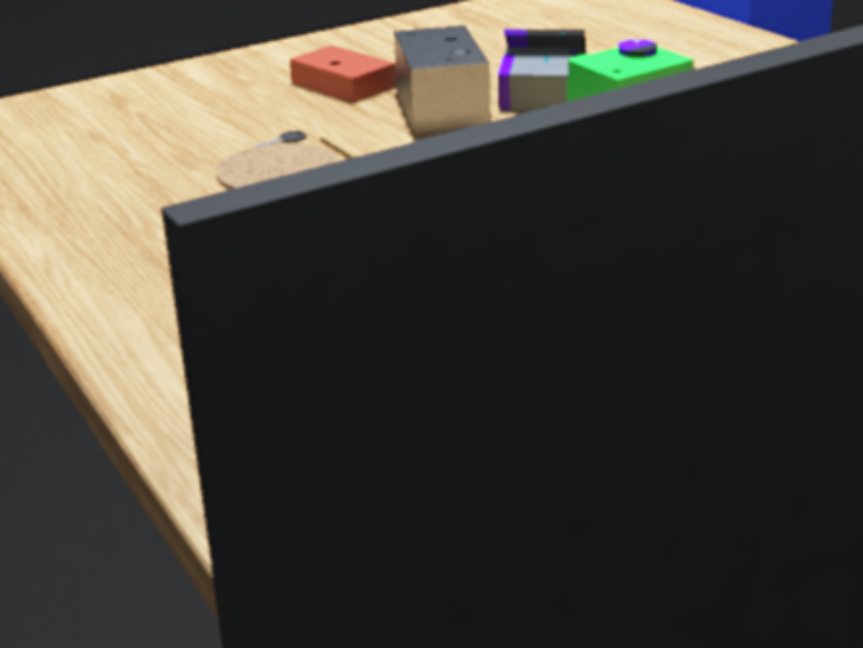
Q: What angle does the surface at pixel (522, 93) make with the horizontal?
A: Approximately 90 deg.
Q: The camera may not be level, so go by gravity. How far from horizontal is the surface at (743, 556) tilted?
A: Approximately 90 deg.
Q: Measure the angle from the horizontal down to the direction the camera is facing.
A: Approximately 29 deg.
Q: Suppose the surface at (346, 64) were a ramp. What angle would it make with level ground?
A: Approximately 2 deg.
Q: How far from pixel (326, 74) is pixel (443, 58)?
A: Approximately 14.2 cm.
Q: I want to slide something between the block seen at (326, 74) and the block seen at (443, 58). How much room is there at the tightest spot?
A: Approximately 0.6 cm.
